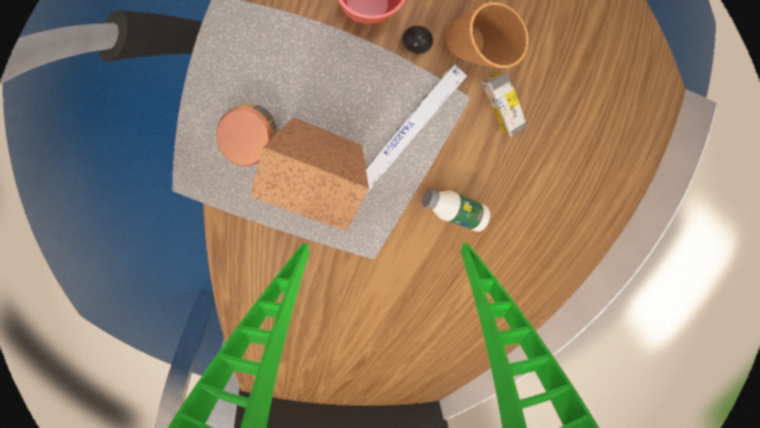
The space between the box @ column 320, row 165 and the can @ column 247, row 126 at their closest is 0.012 metres.
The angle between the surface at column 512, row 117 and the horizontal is 1 degree.
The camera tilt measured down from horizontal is 56 degrees.
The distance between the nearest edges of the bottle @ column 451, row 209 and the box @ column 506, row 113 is 0.123 metres.
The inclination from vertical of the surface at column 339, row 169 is 0 degrees.
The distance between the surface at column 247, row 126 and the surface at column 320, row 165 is 0.145 metres.
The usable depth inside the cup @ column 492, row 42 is 0.091 metres.
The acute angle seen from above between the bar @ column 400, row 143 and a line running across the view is 52 degrees.
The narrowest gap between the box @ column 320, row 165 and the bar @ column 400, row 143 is 0.015 metres.
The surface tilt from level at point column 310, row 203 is 0 degrees.
